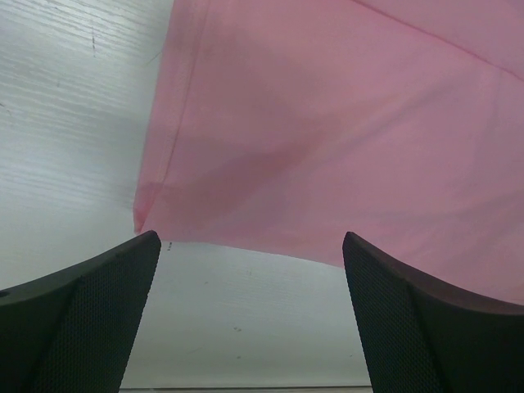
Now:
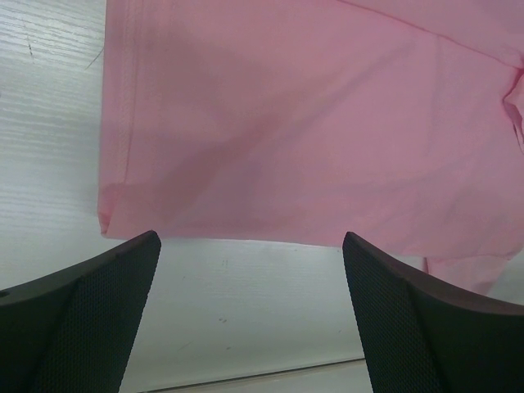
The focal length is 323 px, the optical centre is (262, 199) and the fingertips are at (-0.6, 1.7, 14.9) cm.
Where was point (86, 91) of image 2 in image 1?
[140, 88]
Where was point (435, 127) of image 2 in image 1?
[483, 162]
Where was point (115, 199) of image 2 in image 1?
[153, 198]
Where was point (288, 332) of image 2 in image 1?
[300, 349]
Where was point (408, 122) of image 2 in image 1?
[456, 154]
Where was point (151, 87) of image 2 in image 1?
[204, 89]
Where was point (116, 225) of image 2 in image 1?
[151, 224]
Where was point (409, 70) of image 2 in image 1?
[466, 101]
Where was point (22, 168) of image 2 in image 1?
[68, 157]
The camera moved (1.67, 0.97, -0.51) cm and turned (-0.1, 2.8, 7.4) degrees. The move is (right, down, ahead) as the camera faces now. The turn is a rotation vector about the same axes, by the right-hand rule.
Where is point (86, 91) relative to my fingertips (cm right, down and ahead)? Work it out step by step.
Match in image 1: (140, 88)
Lens distortion: small
With the camera's turn undone = (140, 88) rotated by (0.1, -2.8, -7.4) degrees = (108, 103)
Disparity in x = 108 − 86 = 22 px
Pixels from centre = 108 − 262 = -154 px
Depth = (focal length × move right − pixels from centre × move ahead) / disparity = (323 × 1.67 − (-154) × (-0.51)) / 22 = (539.41 − 78.54) / 22 = 460.87 / 22 = 20.9 cm
Right of the camera ≈ -11.5 cm
Down from the camera ≈ -7.1 cm
From the fingertips = (right, down, depth) − fingertips = (-11.5, -7.1, 20.9) − (-0.6, 1.7, 14.9) = (-10.9, -8.8, 6.0) cm
Between the fingers? no
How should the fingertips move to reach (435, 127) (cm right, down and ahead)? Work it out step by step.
Match in image 1: (483, 162)
Lens distortion: small, but the point shifts too little to triangulate reliably
Depth by eye ≈ 32.4 cm
Right of the camera ≈ 17.6 cm
Down from the camera ≈ -7.3 cm
From the fingertips = (right, down, depth) − fingertips = (17.6, -7.3, 32.4) − (-0.6, 1.7, 14.9) = (18.2, -9.0, 17.5) cm
Between the fingers? no
